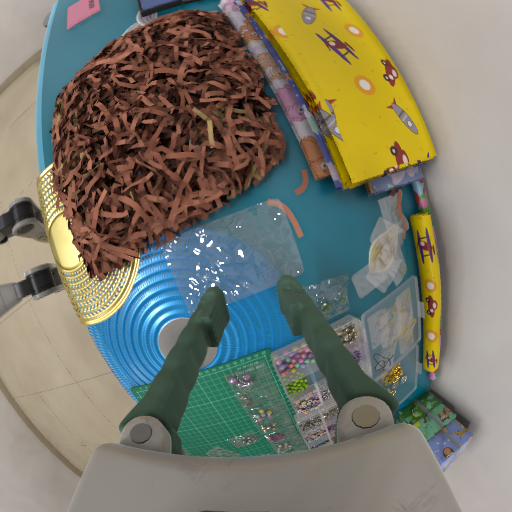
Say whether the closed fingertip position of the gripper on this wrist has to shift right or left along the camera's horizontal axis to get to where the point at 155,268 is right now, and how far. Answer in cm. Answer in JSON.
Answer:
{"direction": "left", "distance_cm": 11.6}

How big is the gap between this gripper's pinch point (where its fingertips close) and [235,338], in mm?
123

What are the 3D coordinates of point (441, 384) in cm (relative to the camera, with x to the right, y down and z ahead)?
(41.6, 28.8, 32.5)

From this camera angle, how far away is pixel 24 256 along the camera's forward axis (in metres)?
0.83

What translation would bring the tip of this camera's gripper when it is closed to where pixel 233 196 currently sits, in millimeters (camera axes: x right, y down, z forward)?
(-22, -100, 68)

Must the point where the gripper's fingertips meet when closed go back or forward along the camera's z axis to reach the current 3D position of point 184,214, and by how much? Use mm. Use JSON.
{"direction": "forward", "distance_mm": 52}

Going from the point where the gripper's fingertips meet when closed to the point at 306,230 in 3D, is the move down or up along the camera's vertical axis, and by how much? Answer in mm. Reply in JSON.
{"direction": "up", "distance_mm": 66}

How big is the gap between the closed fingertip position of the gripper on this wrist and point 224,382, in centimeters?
17.6

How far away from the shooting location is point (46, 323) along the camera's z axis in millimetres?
896

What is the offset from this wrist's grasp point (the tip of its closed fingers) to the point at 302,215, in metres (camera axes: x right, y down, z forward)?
(0.059, -0.083, 0.092)

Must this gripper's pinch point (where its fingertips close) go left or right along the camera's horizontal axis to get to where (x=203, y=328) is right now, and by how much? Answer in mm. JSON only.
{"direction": "left", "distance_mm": 30}

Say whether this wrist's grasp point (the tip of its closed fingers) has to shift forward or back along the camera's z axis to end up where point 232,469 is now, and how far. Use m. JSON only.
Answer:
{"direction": "back", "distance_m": 0.136}

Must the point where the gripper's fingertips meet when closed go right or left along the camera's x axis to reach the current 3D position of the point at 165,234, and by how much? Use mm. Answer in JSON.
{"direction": "left", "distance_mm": 96}

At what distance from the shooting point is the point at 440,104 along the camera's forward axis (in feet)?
0.57

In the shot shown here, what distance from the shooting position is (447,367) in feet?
1.00

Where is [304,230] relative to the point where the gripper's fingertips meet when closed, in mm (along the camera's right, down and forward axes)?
(61, -65, 94)

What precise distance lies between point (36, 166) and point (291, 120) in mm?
1459

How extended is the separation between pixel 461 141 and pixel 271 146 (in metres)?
0.25

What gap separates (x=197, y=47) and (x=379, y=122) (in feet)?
0.80

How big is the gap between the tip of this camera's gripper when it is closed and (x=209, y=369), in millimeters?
161
